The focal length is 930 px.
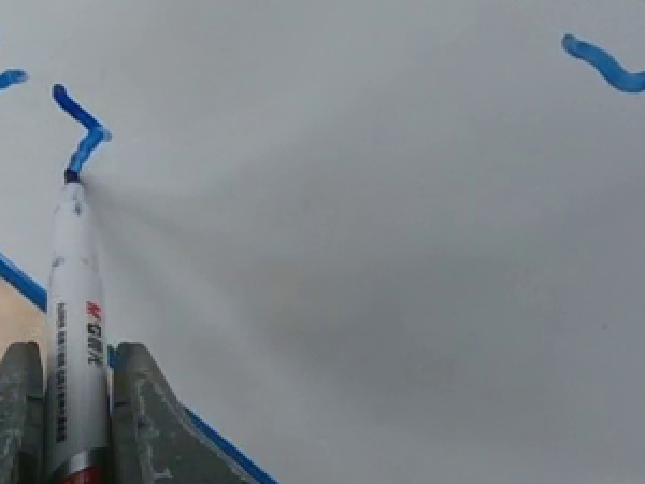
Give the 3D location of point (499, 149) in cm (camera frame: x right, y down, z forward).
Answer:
(2.7, -1.5, 15.6)

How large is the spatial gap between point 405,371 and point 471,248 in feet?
0.11

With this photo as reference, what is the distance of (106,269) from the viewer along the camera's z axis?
20.2 cm

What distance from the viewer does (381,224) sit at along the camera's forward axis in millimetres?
171

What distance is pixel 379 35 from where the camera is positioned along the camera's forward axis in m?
0.15

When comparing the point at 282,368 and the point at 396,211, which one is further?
the point at 282,368

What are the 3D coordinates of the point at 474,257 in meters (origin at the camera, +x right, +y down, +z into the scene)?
(0.025, 0.003, 0.169)

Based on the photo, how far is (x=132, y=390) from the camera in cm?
11.3

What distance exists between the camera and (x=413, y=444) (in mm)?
198

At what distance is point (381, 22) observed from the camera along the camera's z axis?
0.15 metres

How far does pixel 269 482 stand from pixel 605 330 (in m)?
0.09

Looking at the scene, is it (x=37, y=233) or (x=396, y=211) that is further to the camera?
(x=37, y=233)

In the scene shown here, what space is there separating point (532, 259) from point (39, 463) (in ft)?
0.32

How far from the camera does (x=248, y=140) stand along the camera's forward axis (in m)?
0.17

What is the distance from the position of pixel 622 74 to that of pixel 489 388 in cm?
6.5

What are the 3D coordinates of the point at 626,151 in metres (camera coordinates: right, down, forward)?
(0.044, -0.013, 0.150)

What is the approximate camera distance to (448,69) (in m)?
0.15

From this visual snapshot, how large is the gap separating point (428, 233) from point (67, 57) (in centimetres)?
7.5

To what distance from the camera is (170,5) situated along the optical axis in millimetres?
161

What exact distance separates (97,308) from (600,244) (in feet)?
0.27

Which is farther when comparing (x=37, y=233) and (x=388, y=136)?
(x=37, y=233)
